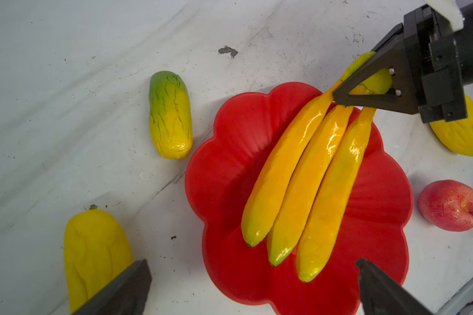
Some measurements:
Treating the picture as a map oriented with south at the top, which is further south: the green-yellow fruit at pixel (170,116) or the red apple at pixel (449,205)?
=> The green-yellow fruit.
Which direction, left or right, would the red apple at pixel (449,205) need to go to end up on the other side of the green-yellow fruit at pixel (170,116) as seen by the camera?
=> Left.
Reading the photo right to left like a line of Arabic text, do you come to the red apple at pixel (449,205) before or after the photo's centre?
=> Before.
